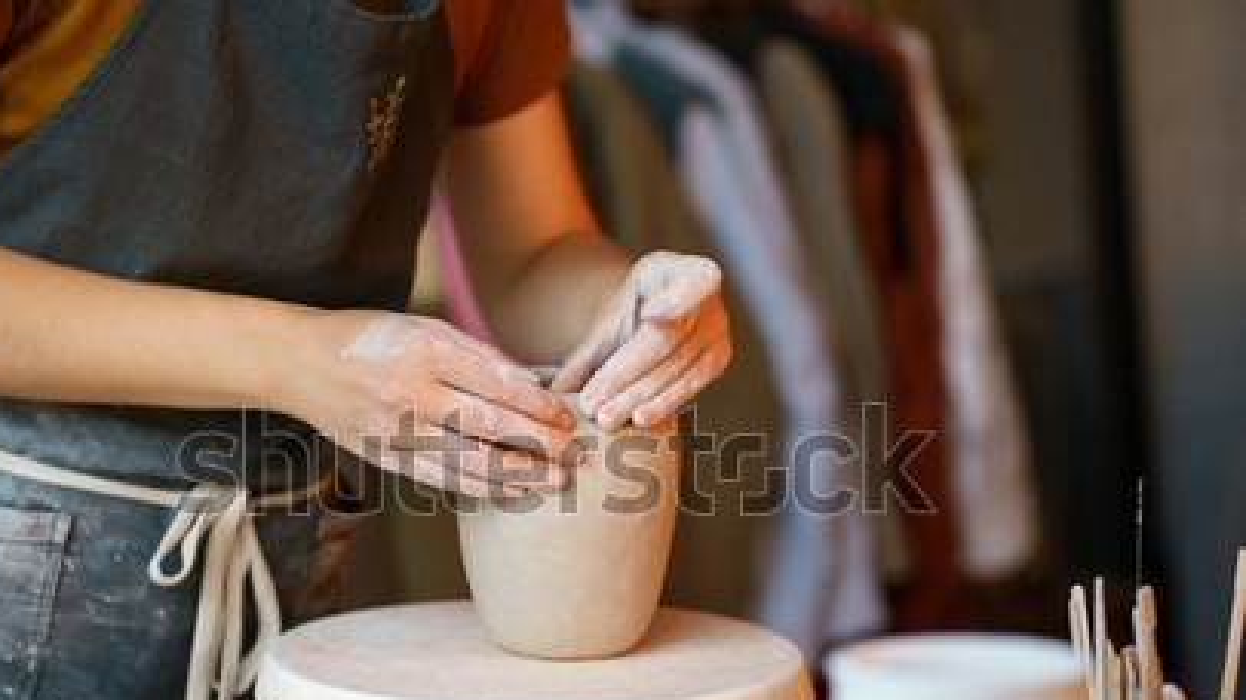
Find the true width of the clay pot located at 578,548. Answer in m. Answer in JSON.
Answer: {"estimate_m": 0.108}
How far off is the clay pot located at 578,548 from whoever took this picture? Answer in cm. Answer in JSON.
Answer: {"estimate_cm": 142.2}
